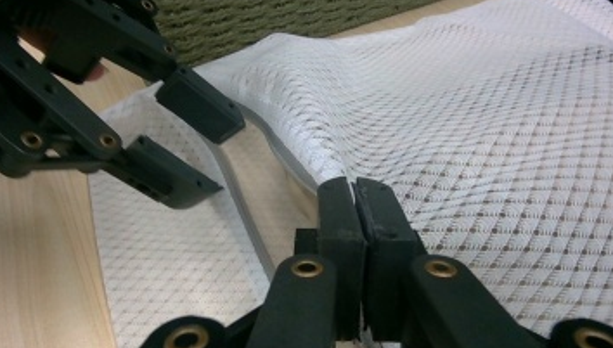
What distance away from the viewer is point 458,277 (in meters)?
0.067

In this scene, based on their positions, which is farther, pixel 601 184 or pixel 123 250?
pixel 123 250

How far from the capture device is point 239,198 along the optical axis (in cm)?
23.6

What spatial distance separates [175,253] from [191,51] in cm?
15.2

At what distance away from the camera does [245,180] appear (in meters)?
0.243

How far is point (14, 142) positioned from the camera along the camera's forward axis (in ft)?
0.396

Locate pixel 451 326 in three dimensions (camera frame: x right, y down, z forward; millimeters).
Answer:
(22, 23, 55)

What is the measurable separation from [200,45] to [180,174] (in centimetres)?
16.4

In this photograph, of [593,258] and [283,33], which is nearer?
[593,258]

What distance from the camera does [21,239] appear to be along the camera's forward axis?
215mm

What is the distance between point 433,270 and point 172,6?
0.812 feet

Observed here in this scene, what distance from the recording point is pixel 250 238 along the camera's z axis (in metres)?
0.220

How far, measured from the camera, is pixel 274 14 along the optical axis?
0.297 m

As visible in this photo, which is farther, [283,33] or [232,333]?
[283,33]

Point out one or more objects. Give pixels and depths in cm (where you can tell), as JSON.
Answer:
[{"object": "basket", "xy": [298, 4], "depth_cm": 30.3}, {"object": "mesh bag", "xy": [513, 123]}]

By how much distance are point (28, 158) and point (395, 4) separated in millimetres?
336

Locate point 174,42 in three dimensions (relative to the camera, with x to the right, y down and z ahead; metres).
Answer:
(-0.093, -0.093, 0.270)

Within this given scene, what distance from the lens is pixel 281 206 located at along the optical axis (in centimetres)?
23.3
